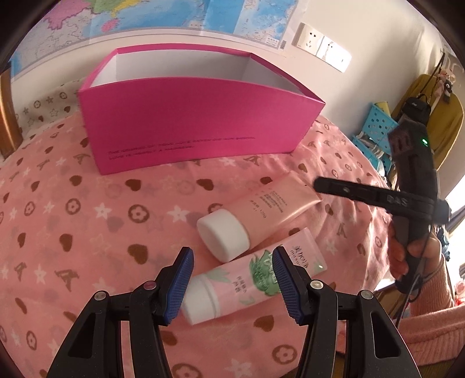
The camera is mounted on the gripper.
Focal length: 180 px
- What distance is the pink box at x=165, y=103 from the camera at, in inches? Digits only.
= 5.2
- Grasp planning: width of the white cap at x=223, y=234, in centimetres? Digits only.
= 3.4
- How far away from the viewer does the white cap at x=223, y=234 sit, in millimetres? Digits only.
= 132
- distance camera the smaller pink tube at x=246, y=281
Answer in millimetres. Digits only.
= 117
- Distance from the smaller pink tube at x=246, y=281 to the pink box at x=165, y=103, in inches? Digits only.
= 6.3
